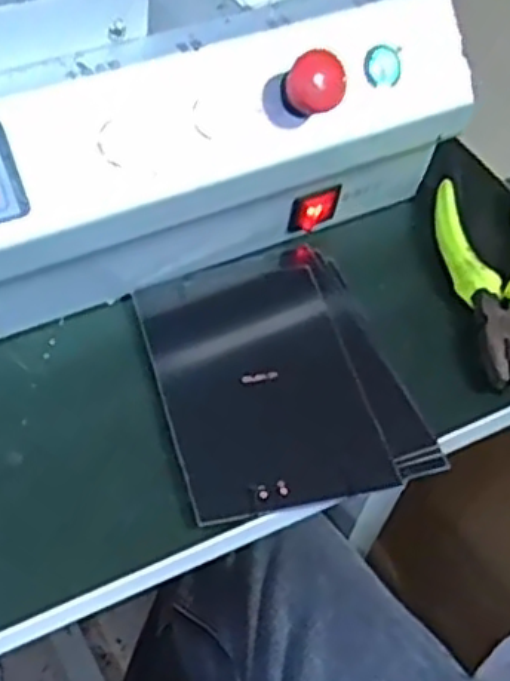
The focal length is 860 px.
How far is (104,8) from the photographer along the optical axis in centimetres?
40.7

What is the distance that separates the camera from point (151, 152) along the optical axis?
422mm

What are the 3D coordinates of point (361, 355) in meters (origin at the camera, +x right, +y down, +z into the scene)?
(0.056, 0.009, 0.469)

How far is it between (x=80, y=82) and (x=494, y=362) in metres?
0.25

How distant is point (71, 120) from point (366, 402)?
0.657ft

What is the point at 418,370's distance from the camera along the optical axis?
1.535 ft

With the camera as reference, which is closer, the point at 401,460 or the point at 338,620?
the point at 401,460

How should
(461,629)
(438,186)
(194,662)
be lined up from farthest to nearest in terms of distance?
1. (461,629)
2. (194,662)
3. (438,186)

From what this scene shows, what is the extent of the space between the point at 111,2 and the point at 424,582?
0.67 metres

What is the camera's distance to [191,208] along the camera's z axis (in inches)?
17.47

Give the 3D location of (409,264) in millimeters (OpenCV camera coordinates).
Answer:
(90, -43, 528)

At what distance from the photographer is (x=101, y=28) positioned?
0.41 meters

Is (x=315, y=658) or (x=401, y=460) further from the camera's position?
(x=315, y=658)

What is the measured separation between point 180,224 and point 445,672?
0.33m

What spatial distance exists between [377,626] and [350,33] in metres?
0.35

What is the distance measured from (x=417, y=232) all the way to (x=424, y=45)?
0.367 ft

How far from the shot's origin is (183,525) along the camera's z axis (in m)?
0.39

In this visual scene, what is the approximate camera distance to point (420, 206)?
560 mm

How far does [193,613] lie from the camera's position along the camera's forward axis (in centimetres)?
63.9

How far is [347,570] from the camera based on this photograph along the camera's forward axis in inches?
23.92

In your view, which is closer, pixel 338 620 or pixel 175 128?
pixel 175 128

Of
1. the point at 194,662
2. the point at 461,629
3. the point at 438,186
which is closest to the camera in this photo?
the point at 438,186

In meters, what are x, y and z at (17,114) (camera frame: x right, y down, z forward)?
(-0.108, -0.101, 0.397)
